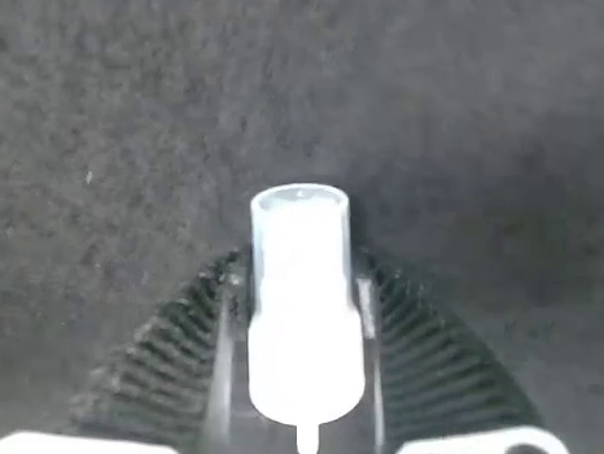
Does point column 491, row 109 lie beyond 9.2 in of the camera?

No

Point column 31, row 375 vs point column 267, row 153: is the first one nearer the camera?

No

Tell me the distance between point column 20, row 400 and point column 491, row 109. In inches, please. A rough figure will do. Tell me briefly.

About 5 in.

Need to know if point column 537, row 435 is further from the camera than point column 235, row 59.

No

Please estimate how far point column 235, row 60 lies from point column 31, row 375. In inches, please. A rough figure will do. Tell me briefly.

Somewhere around 4 in.

